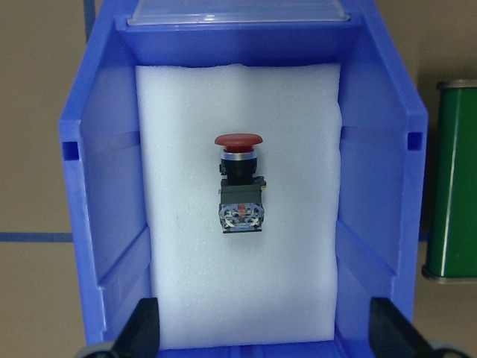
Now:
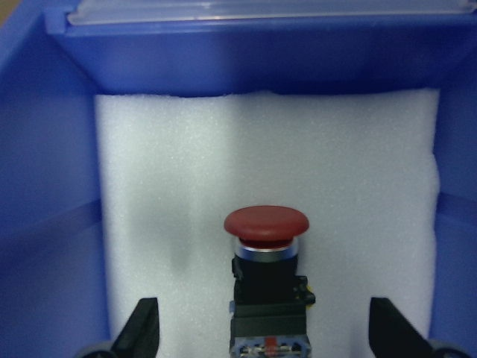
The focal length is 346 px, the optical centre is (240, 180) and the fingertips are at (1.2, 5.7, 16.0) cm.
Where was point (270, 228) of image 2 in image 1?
[240, 140]
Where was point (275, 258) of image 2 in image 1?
[243, 158]
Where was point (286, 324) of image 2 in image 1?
[250, 196]
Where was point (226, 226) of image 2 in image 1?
[216, 141]
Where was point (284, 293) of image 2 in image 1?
[249, 179]
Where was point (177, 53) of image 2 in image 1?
[186, 42]
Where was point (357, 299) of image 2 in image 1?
[294, 192]
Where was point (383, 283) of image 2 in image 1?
[309, 182]
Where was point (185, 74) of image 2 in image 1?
[190, 54]
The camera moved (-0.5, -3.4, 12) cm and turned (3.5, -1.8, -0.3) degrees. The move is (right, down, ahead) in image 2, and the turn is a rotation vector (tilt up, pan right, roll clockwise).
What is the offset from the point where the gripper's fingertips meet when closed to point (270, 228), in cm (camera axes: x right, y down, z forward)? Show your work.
Same point in image 1: (240, 140)
Lens distortion: small
Without the rotation = (240, 140) rotated by (-3.5, 1.8, 0.3) degrees = (251, 161)
Disparity in y = 161 − 228 = -67 px
Pixels from centre = 161 − 180 = -19 px
Depth = (focal length × move down − pixels from centre × move ahead) / disparity = (346 × (-3.4) − (-19) × 12) / (-67) = (-1176.4 − (-228)) / (-67) = -948.4 / (-67) = 14.2 cm
Right of the camera = (x − centre x) × depth / focal length = (270 − 240) × 14.2 / 346 = 1.2 cm
Down from the camera = (y − centre y) × depth / focal length = (228 − 180) × 14.2 / 346 = 2.0 cm
From the fingertips = (right, down, depth) − fingertips = (1.2, 2.0, 14.2) − (1.2, 5.7, 16.0) = (0.0, -3.7, -1.8) cm
Would closing now pinch that exact spot? no
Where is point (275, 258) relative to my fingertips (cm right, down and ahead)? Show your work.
Same point in image 1: (243, 158)
Lens distortion: small
Without the rotation = (243, 158) rotated by (-3.5, 1.8, 0.3) degrees = (254, 179)
Disparity in y = 179 − 258 = -79 px
Pixels from centre = 179 − 180 = -1 px
Depth = (focal length × move down − pixels from centre × move ahead) / disparity = (346 × (-3.4) − (-1) × 12) / (-79) = (-1176.4 − (-12)) / (-79) = -1164.4 / (-79) = 14.7 cm
Right of the camera = (x − centre x) × depth / focal length = (275 − 240) × 14.7 / 346 = 1.5 cm
Down from the camera = (y − centre y) × depth / focal length = (258 − 180) × 14.7 / 346 = 3.3 cm
From the fingertips = (right, down, depth) − fingertips = (1.5, 3.3, 14.7) − (1.2, 5.7, 16.0) = (0.3, -2.4, -1.3) cm
Would closing now pinch that exact spot? no
